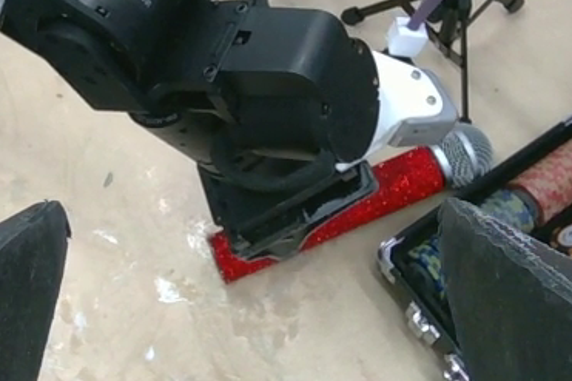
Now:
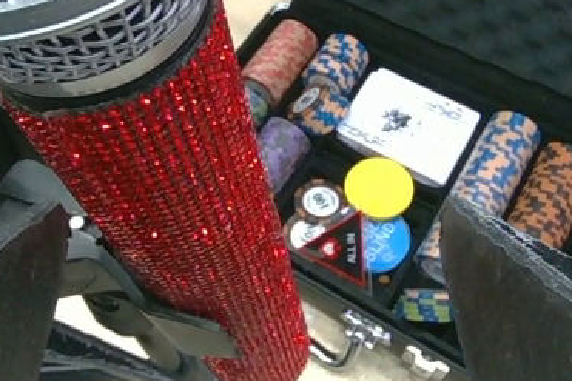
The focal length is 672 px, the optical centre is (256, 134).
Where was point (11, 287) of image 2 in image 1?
on the gripper
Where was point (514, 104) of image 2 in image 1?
out of view
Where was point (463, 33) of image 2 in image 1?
out of view
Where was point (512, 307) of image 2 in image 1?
on the gripper
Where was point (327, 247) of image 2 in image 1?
out of view
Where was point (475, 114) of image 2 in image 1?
out of view
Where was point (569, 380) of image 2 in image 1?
on the gripper
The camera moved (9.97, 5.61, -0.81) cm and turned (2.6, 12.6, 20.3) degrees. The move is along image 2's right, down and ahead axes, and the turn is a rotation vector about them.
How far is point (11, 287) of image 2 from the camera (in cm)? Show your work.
In image 1: it moves with the camera, so can't triangulate
Estimated depth ≈ 11.3 cm
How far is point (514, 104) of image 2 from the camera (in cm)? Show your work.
In image 1: out of view, so can't triangulate
Estimated depth ≈ 51.4 cm
